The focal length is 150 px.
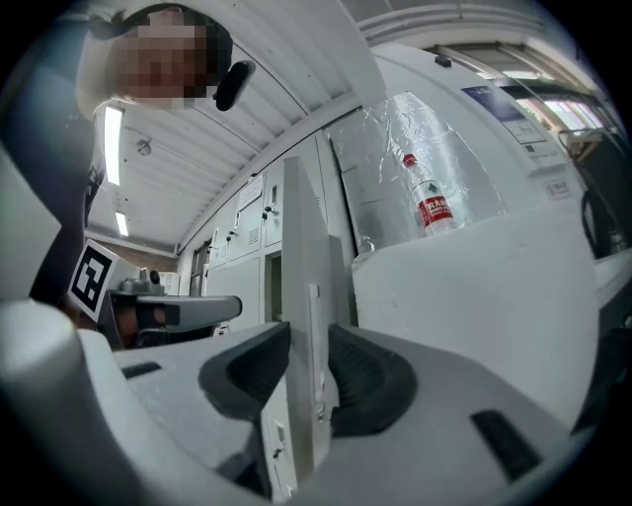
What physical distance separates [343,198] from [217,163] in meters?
2.01

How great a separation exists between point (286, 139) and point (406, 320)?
172.1cm

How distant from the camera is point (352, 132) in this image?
1.671 ft

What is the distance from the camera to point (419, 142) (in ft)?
1.13

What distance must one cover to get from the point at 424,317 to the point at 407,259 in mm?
93

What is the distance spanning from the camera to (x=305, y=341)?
10.3cm

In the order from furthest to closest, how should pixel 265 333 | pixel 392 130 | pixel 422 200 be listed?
pixel 392 130 → pixel 422 200 → pixel 265 333

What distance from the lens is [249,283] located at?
54.5cm

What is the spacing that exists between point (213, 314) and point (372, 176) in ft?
1.70

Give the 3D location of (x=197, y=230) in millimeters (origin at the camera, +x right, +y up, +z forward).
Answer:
(-2439, 461, 2833)

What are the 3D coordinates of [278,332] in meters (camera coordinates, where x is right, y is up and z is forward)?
(-0.021, -0.056, 0.095)

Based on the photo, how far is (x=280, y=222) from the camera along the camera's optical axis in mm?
510

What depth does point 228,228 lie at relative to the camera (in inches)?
30.72

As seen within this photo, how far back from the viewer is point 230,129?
1.24 m

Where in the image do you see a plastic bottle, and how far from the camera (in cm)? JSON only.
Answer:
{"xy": [431, 204], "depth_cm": 23.9}

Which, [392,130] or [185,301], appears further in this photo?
[392,130]

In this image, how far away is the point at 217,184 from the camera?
6.465 ft

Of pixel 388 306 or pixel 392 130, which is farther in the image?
pixel 392 130
